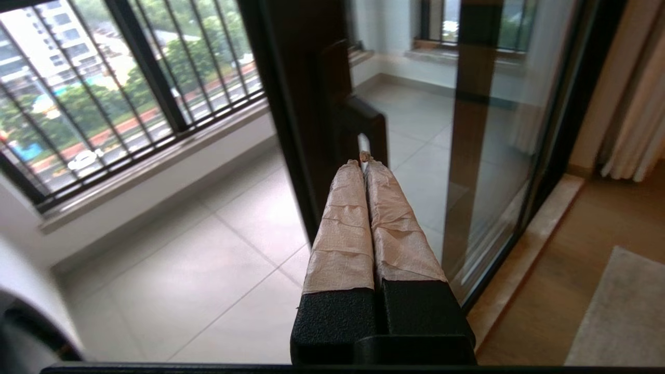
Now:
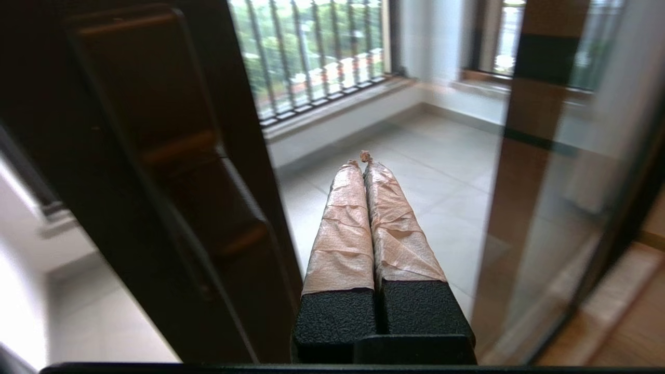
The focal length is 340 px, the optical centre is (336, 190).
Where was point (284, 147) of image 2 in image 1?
[259, 126]
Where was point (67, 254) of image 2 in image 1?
[69, 246]
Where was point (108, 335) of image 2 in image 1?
[127, 311]
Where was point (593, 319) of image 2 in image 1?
[535, 235]
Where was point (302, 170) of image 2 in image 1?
[278, 145]
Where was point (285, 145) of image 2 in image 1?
[260, 124]
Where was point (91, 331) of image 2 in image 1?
[109, 311]
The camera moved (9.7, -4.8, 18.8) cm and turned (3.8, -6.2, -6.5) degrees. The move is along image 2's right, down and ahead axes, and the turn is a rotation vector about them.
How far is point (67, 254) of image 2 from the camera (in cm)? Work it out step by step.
Same point in image 1: (69, 246)
Lens distortion: small
With the camera's turn undone = (69, 246) rotated by (-3.8, 6.2, 6.5) degrees = (116, 238)
Disparity in x = 116 − 67 = 49 px
Pixels from centre = 116 − 336 = -220 px
Depth = (focal length × move right − pixels from centre × move ahead) ÷ disparity = (340 × 9.7 − (-220) × 18.8) ÷ 49 = (3298 − (-4136)) ÷ 49 = 7434 ÷ 49 = 151.7 cm
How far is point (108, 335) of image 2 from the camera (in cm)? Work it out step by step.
Same point in image 1: (127, 311)
Lens distortion: small
With the camera's turn undone = (127, 311) rotated by (-3.8, 6.2, 6.5) degrees = (158, 307)
Disparity in x = 158 − 108 = 50 px
Pixels from centre = 158 − 336 = -178 px
Depth = (focal length × move right − pixels from centre × move ahead) ÷ disparity = (340 × 9.7 − (-178) × 18.8) ÷ 50 = (3298 − (-3346.4)) ÷ 50 = 6644.4 ÷ 50 = 132.9 cm
